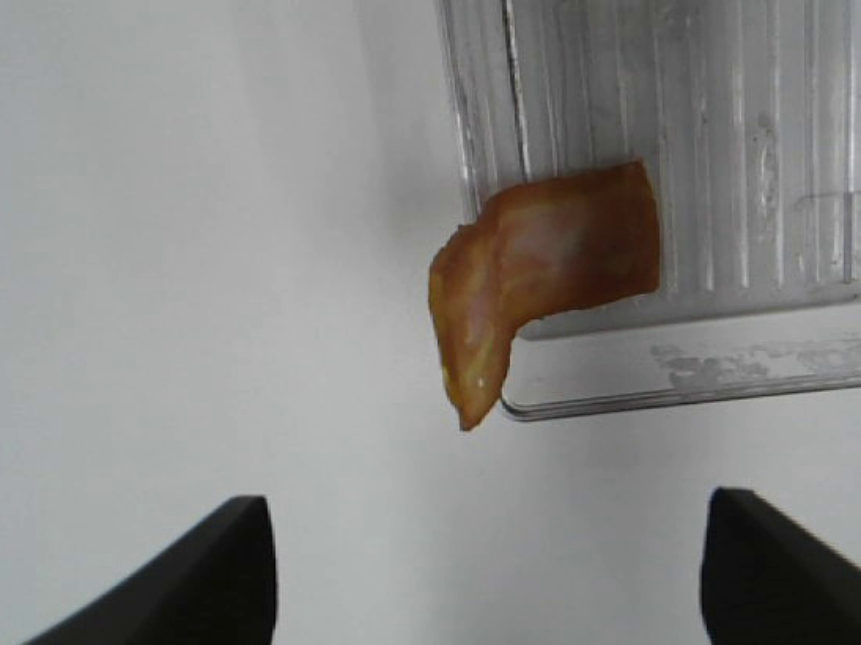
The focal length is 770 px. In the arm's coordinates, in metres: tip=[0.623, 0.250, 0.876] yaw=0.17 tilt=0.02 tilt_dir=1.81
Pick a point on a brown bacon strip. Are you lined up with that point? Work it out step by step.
Brown bacon strip: pixel (537, 276)
Where the gripper would land: (482, 388)
Error right in the image ≈ 0.018 m
Error up in the image ≈ 0.008 m
Image right, in the arm's axes = (cos(yaw), sin(yaw)) = (cos(0.17), sin(0.17)) = (0.986, 0.169)
Image up, in the arm's axes = (-sin(yaw), cos(yaw)) = (-0.169, 0.986)
Move = error right × image right + error up × image up = 0.018 × (0.986, 0.169) + 0.008 × (-0.169, 0.986) = (0.016, 0.011) m
Goal = tip + move = (0.623, 0.250) + (0.016, 0.011) = (0.639, 0.261) m
Distance to move = √(0.016² + 0.011²) = 0.019 m
Lined up (within 0.02 m)? 0.019 < 0.02, so yes
